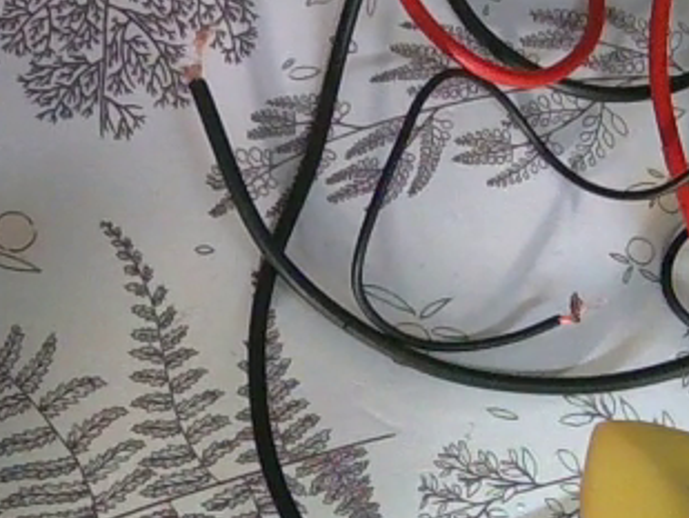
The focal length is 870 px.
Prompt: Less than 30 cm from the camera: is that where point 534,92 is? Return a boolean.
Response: True

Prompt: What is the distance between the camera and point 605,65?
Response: It's about 18.4 cm away.

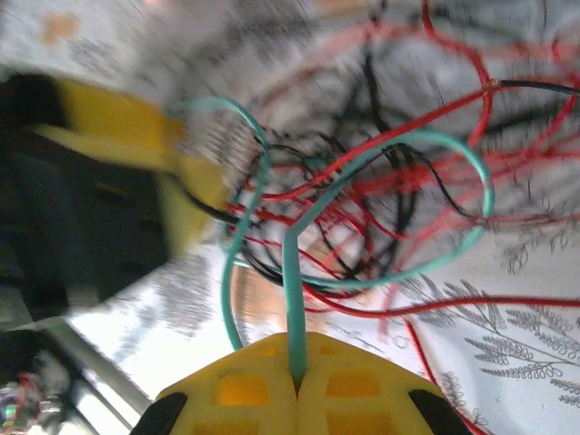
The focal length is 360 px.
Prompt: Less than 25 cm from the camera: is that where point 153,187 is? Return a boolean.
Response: True

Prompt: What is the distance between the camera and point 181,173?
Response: It's about 12.1 cm away.

